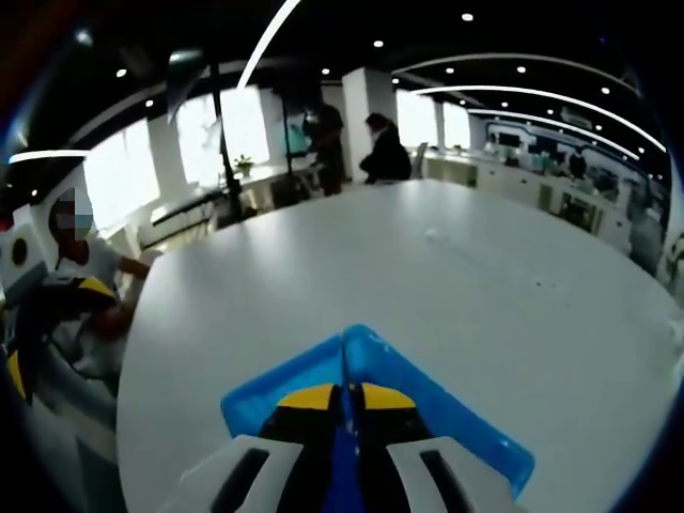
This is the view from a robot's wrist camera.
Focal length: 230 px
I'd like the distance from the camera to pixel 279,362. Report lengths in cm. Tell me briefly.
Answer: From where the picture was taken, pixel 279,362 is about 20.9 centimeters away.
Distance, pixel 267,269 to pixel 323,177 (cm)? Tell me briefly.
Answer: Going straight from pixel 267,269 to pixel 323,177 covers 233.8 centimeters.
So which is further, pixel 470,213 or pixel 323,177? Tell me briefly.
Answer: Of the two, pixel 470,213 and pixel 323,177, the farther is pixel 323,177.
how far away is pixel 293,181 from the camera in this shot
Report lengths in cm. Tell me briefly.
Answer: Looking through the camera, pixel 293,181 is about 170.7 centimeters away.
